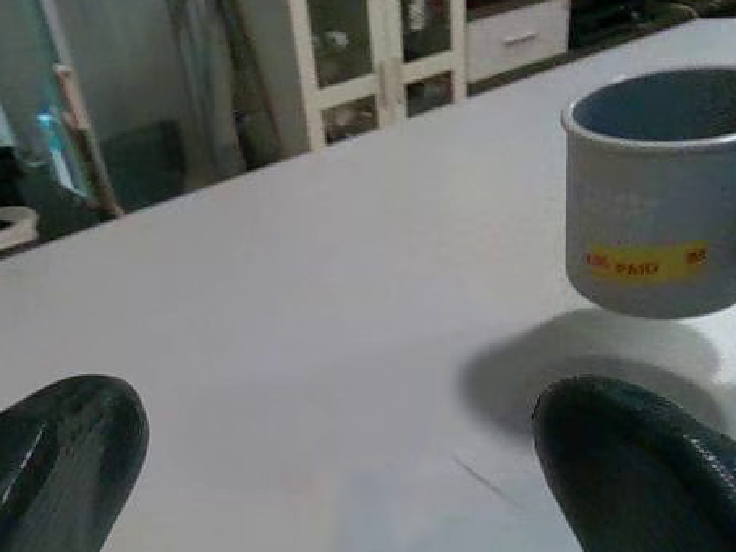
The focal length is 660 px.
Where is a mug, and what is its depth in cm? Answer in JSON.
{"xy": [681, 157], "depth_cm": 22.3}
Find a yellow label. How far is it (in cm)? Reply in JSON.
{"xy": [617, 263], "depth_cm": 25.6}
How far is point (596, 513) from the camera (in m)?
0.09
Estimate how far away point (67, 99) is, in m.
0.94
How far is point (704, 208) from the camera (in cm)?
23.1
